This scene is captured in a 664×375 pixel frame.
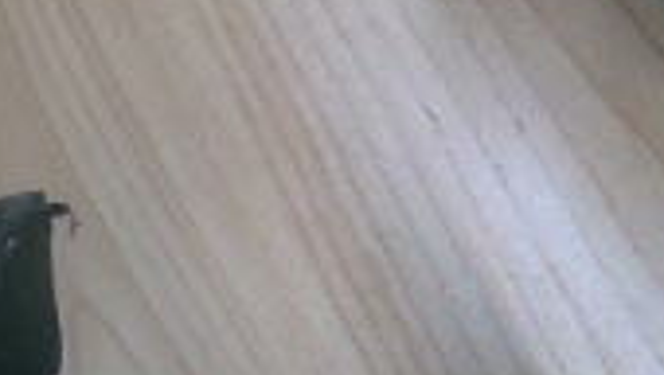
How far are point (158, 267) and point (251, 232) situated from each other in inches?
0.79

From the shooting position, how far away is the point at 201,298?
0.165m

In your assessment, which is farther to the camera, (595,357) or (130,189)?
(130,189)

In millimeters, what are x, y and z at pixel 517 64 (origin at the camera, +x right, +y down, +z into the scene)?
(38, -25, 175)

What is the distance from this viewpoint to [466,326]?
6.17 inches

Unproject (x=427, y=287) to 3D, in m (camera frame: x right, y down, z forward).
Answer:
(0.018, 0.019, 0.160)

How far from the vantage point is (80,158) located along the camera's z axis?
179 mm

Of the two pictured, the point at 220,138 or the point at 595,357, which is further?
the point at 220,138

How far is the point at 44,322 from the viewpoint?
0.092m

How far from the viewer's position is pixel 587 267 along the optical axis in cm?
15.8

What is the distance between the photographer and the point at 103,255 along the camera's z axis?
170 millimetres

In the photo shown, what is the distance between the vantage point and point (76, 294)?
16.8cm

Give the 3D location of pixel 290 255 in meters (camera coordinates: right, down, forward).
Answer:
(-0.008, 0.013, 0.166)

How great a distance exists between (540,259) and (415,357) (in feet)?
0.097

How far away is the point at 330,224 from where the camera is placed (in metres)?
0.167

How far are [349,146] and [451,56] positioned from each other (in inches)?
1.13

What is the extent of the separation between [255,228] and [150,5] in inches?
2.38

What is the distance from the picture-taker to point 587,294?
15.6 cm

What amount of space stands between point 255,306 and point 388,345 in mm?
26

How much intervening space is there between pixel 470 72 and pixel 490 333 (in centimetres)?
5.4

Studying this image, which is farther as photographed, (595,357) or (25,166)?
(25,166)
